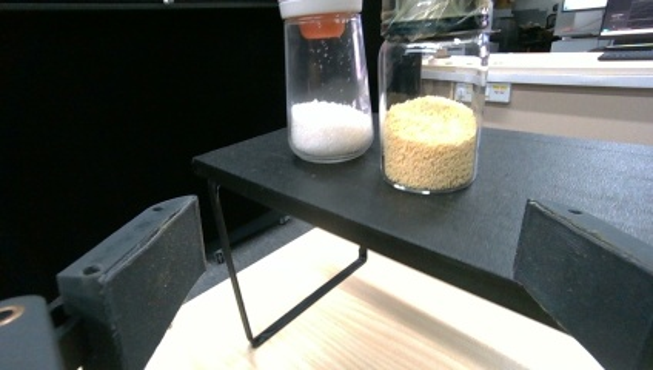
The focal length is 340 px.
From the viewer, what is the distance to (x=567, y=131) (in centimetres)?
135.8

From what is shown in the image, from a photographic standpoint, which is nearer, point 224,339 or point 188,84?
point 224,339

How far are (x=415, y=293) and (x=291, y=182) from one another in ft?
0.905

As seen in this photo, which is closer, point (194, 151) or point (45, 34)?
point (45, 34)

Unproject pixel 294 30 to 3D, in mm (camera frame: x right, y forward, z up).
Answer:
(-20, 220, 102)

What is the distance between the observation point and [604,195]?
17.7 cm

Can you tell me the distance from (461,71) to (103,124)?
108.3 centimetres

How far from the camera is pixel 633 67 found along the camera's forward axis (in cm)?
119.5

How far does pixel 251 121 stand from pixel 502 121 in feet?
3.677

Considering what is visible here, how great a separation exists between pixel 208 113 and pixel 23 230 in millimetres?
621

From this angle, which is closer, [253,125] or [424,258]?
[424,258]

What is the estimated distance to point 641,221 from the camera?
0.153 metres

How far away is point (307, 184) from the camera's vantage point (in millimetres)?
222

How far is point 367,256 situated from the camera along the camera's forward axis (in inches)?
19.47

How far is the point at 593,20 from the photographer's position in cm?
379.4

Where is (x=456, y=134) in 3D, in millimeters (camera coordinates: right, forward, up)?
(71, 183, 27)

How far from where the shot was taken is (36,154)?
880mm

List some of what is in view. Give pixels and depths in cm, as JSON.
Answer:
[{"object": "white jar", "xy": [327, 85], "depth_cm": 22.7}, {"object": "yellow jar", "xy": [430, 116], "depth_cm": 18.0}]
